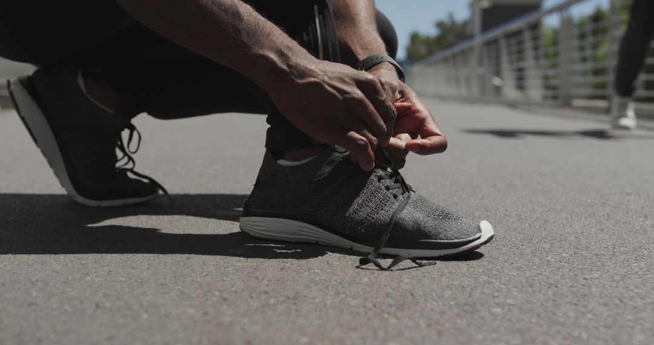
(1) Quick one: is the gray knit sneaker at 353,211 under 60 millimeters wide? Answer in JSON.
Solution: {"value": false}
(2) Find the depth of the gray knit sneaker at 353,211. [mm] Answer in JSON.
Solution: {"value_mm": 1189}
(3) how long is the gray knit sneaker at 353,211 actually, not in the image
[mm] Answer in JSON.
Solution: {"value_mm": 283}
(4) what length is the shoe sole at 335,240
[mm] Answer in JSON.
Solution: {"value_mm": 292}
